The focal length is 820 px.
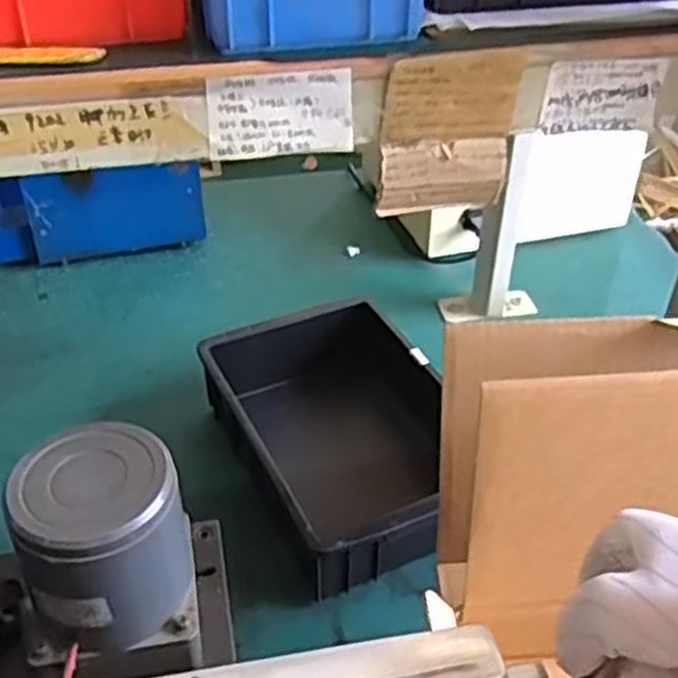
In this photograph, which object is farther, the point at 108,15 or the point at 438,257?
the point at 438,257

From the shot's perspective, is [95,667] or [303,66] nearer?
[95,667]

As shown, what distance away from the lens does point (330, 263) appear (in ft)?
3.662

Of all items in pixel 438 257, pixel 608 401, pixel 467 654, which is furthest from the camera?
pixel 438 257

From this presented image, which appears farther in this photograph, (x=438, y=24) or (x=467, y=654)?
(x=438, y=24)

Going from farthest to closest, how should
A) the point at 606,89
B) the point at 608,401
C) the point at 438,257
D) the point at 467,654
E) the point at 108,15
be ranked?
1. the point at 438,257
2. the point at 606,89
3. the point at 108,15
4. the point at 608,401
5. the point at 467,654

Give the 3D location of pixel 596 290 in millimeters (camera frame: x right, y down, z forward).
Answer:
(350, -67, 1112)

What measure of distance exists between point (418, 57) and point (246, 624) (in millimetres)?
467

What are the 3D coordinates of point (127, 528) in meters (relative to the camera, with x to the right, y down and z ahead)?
(-0.094, 0.084, 0.363)

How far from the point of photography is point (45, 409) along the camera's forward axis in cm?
85.4

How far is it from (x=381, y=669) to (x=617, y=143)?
100.1cm

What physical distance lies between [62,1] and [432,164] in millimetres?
233

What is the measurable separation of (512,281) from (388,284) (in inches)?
6.26

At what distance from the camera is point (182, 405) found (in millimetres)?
858

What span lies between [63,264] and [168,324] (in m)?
0.204

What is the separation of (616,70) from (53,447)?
0.390 m

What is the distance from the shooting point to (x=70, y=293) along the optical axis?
3.443ft

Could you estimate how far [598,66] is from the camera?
0.493m

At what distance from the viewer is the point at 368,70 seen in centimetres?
46.1

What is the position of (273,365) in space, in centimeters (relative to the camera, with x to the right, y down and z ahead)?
(-6.8, 2.7, 84.6)

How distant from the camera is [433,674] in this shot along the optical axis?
306mm

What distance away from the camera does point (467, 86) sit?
47.9 cm

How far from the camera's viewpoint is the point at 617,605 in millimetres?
267
